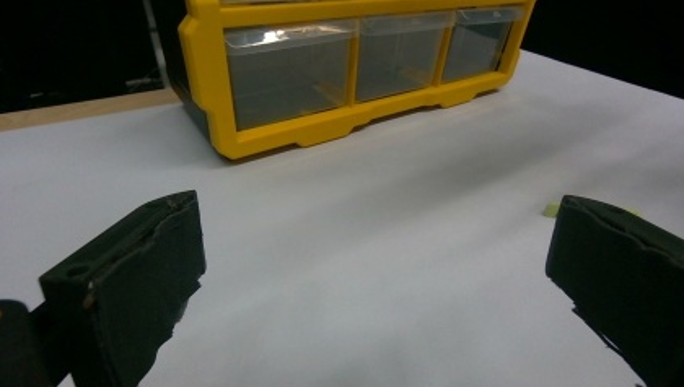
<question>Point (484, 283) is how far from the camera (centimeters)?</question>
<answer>21.9</answer>
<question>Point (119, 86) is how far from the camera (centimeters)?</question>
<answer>144.1</answer>
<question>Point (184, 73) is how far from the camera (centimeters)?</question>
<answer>30.6</answer>
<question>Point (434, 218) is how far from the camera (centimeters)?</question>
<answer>26.6</answer>
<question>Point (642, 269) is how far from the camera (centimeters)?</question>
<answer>6.7</answer>
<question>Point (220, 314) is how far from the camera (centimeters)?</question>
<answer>19.2</answer>
